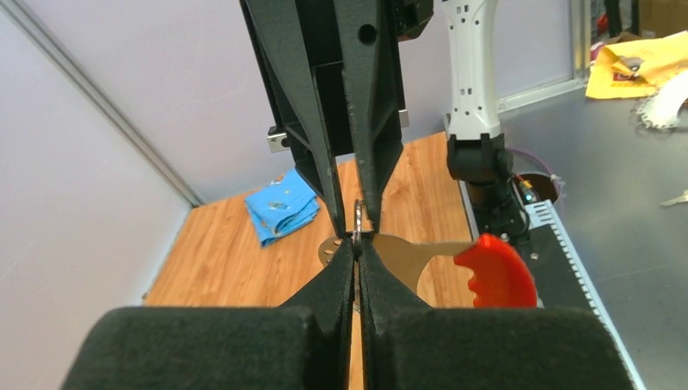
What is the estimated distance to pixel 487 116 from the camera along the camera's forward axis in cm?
49.3

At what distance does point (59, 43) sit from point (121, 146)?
0.24 meters

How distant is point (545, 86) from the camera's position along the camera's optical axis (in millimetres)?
781

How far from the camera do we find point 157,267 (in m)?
0.92

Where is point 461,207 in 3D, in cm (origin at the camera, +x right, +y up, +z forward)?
(20.6, -2.1, 64.4)

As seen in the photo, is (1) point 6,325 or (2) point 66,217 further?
(2) point 66,217

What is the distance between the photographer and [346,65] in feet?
0.50

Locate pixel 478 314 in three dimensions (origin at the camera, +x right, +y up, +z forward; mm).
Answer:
(12, -11, 32)

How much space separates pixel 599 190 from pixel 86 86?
104.3 centimetres

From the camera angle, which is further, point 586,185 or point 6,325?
point 6,325

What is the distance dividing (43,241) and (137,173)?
0.28 metres

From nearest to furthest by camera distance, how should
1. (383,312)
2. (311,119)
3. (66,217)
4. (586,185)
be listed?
(383,312), (311,119), (586,185), (66,217)

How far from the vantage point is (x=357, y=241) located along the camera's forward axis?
0.14 m

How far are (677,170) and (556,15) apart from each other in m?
0.37

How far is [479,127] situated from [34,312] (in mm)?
795

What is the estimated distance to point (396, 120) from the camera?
7.75 inches

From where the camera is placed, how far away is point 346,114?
0.561 ft

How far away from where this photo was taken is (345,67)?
0.15 metres

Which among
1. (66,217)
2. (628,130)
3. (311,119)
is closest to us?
(311,119)

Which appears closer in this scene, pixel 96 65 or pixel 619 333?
pixel 619 333

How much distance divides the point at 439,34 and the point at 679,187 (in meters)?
0.48

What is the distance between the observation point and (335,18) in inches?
6.22

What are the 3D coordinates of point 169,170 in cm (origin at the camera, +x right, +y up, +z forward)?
(-46.7, 6.7, 101.0)
